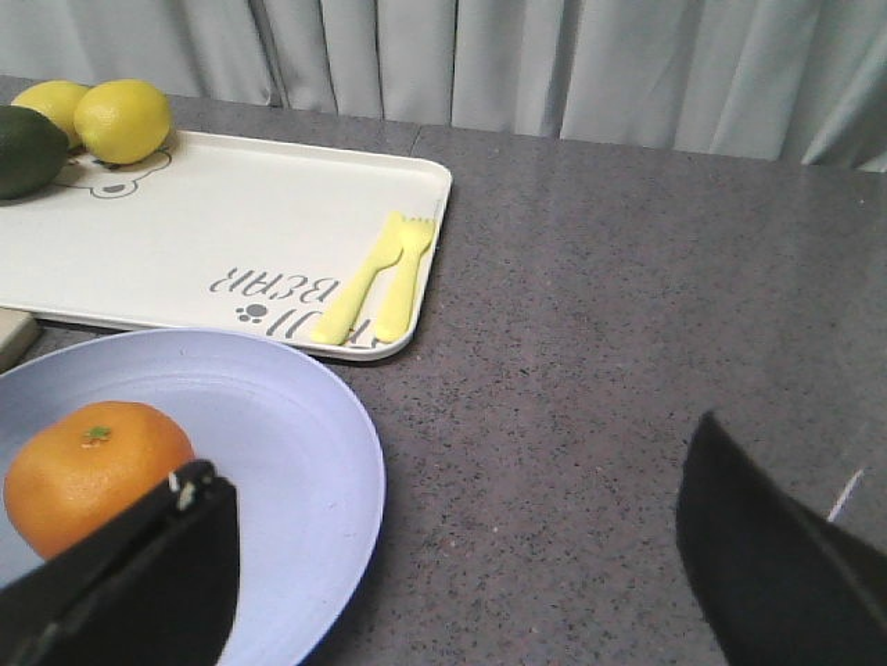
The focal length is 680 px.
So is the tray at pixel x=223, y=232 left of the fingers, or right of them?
Left.

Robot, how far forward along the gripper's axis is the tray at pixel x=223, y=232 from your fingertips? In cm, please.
41.2cm.

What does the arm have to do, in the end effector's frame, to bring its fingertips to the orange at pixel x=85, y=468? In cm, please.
14.5cm to the left, 8.1cm down and 13.6cm forward.

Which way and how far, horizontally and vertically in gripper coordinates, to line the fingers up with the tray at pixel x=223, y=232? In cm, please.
17.0cm to the left and 5.2cm down.

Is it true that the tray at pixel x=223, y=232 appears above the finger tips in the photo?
Yes.

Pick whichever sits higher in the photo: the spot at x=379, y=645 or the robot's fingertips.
The robot's fingertips.

